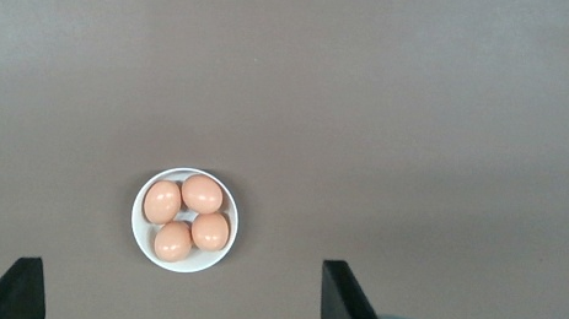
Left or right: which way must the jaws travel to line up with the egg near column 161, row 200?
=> left
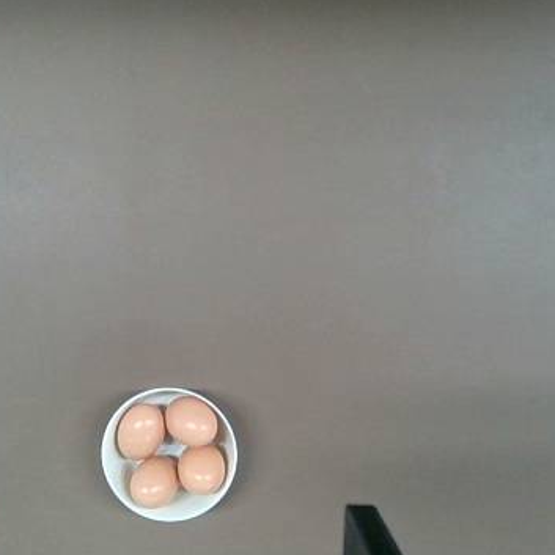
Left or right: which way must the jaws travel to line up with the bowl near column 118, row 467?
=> left
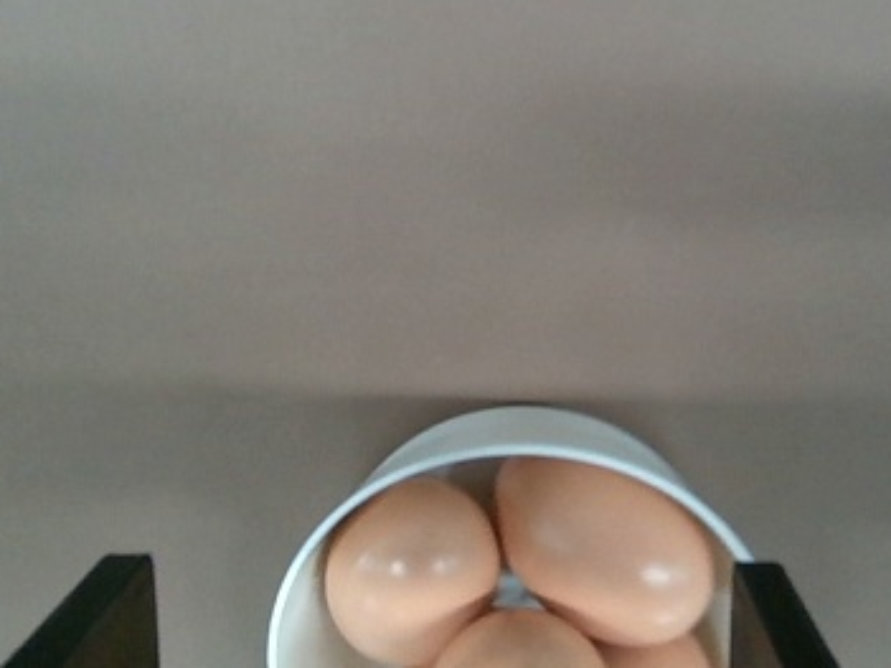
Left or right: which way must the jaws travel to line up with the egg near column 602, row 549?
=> right
